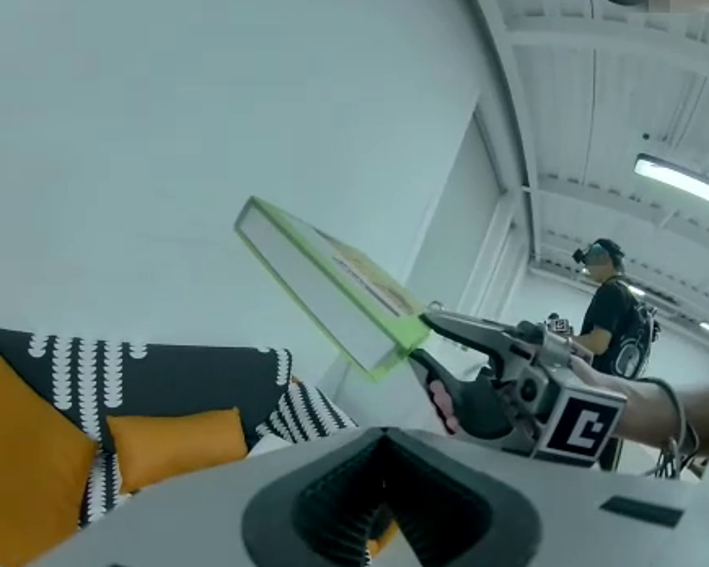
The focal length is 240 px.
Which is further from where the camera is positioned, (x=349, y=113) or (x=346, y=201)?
(x=346, y=201)

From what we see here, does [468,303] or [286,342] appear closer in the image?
[286,342]

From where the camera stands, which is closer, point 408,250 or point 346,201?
point 346,201

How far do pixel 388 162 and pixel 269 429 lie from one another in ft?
3.309

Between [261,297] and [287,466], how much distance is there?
28.27 inches

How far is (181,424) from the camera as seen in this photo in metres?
0.526

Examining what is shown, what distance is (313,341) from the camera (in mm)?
1026

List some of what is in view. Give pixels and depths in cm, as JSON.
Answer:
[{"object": "book", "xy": [328, 287], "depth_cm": 16.0}]

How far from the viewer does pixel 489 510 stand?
0.041m

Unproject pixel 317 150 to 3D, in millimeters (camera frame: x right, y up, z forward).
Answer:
(-101, 344, 608)

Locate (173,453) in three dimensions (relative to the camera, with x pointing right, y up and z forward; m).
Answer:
(-0.456, -0.396, 0.454)

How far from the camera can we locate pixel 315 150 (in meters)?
0.605

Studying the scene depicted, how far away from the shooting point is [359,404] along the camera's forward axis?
99.4 centimetres

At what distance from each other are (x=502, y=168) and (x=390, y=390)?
2403mm

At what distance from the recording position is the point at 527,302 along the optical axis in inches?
130.42

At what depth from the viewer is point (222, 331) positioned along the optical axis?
688 millimetres

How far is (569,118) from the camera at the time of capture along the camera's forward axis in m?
1.479

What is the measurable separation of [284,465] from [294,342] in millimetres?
918
